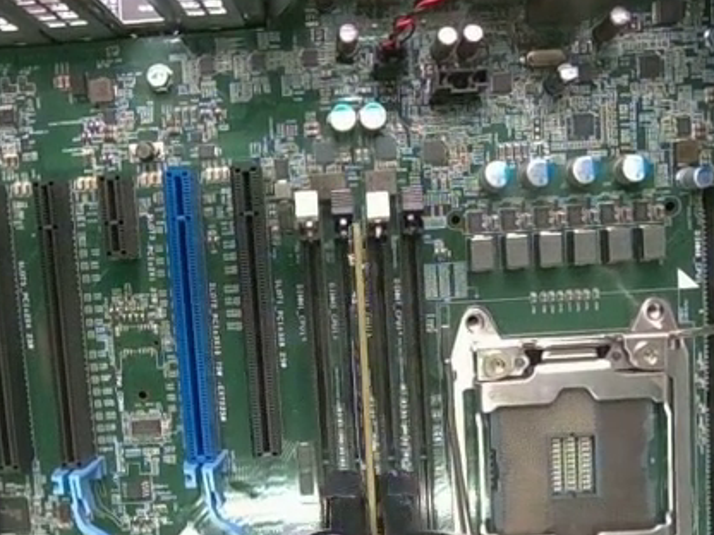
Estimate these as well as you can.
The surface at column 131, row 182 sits 8.1 inches from the camera.
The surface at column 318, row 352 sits 8.2 inches from the camera.
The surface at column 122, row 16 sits 7.6 inches from the camera.
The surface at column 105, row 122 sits 8.1 inches from the camera.
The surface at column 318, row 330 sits 8.2 inches from the camera.
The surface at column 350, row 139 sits 8.2 inches from the camera.
